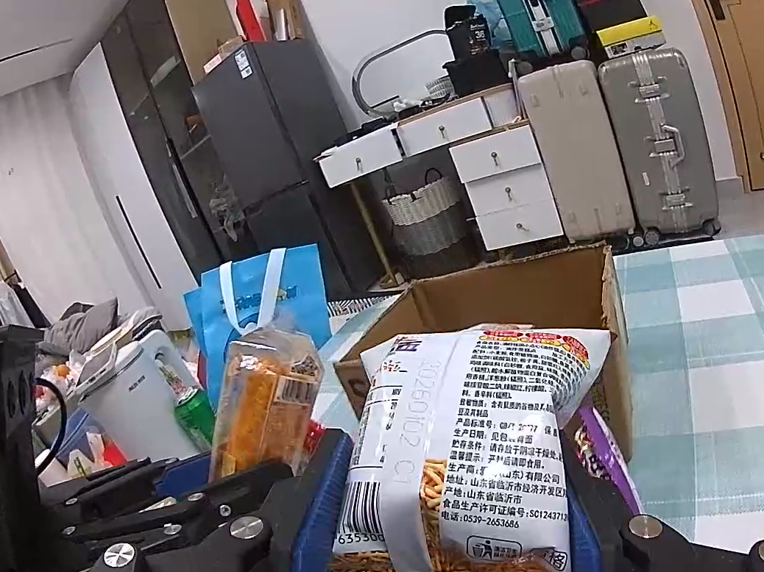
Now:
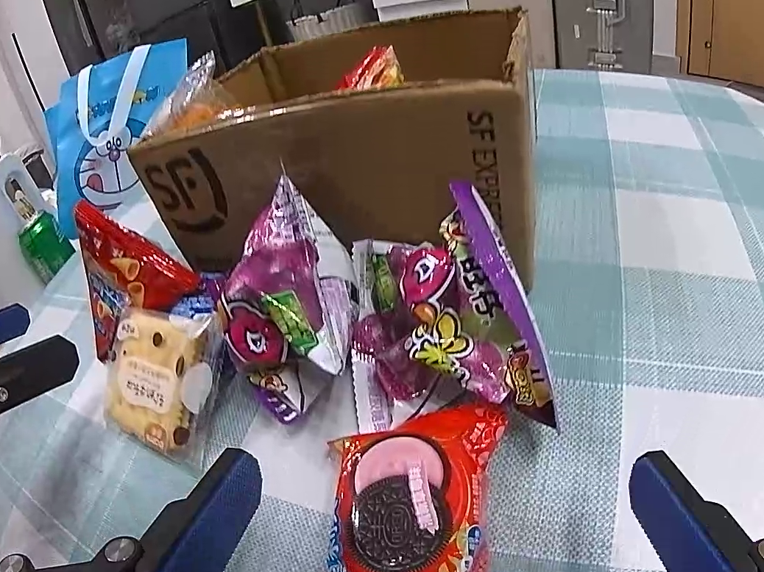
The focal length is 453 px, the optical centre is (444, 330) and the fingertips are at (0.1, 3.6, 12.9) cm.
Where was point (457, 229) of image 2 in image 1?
[585, 437]
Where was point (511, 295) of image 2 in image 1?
[620, 477]
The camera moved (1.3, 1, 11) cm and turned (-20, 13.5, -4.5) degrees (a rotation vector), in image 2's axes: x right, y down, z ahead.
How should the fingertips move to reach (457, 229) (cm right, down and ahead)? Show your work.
Match in image 1: (585, 437)
Lens distortion: too large to triangulate
Depth by eye ≈ 16.3 cm
Right of the camera = (x - centre x) · depth / focal length = (457 - 444) · 16.3 / 453 = 0.5 cm
Down from the camera = (y - centre y) · depth / focal length = (229 - 330) · 16.3 / 453 = -3.6 cm
Offset = (right, down, depth) - fingertips = (0.5, -3.6, 16.3) - (0.1, 3.6, 12.9) = (0.4, -7.2, 3.4) cm
If I closed now, would that point be between the fingertips? no
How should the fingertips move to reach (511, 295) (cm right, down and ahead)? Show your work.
Match in image 1: (620, 477)
Lens distortion: too large to triangulate
Depth by eye ≈ 15.6 cm
Right of the camera = (x - centre x) · depth / focal length = (511 - 444) · 15.6 / 453 = 2.3 cm
Down from the camera = (y - centre y) · depth / focal length = (295 - 330) · 15.6 / 453 = -1.2 cm
Offset = (right, down, depth) - fingertips = (2.3, -1.2, 15.6) - (0.1, 3.6, 12.9) = (2.2, -4.8, 2.7) cm
If I closed now, would that point be between the fingertips? no
